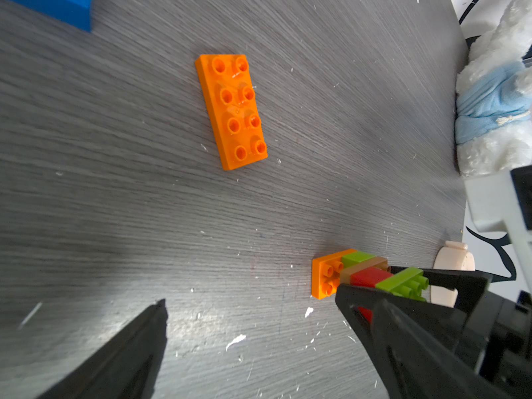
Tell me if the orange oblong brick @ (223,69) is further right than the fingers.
No
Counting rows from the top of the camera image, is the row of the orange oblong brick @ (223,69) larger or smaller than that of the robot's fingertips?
Smaller.
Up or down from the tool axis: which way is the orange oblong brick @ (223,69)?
Up.
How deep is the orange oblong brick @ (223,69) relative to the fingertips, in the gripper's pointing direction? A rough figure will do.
8 centimeters.
